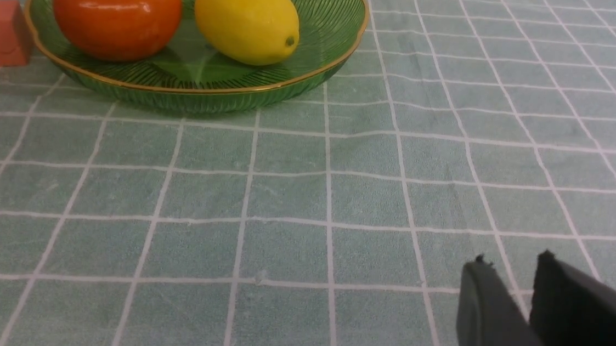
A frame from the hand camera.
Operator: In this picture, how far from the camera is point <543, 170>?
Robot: 12.6 in
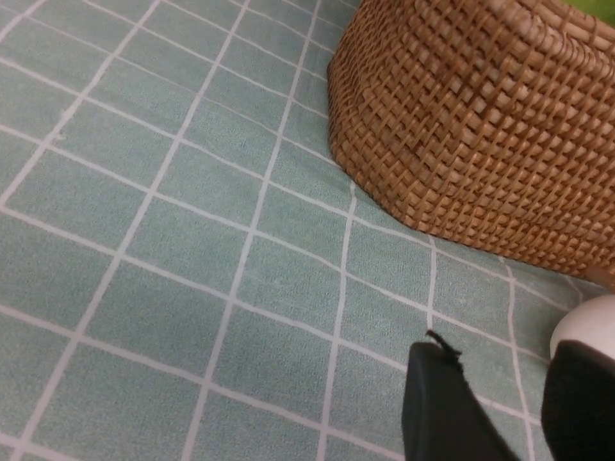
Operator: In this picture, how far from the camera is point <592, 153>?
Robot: 11.2 in
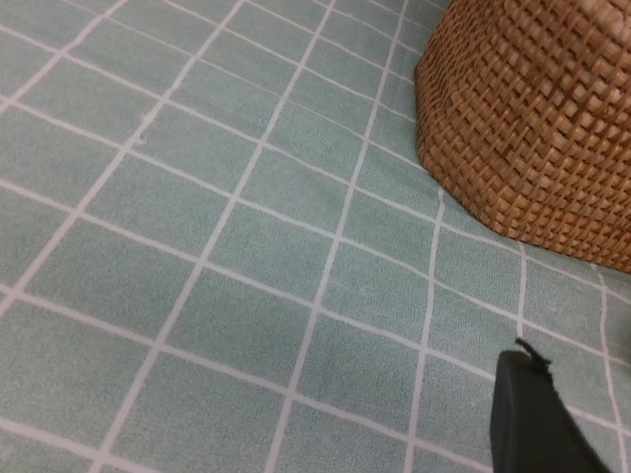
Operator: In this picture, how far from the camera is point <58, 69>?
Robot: 10.9 in
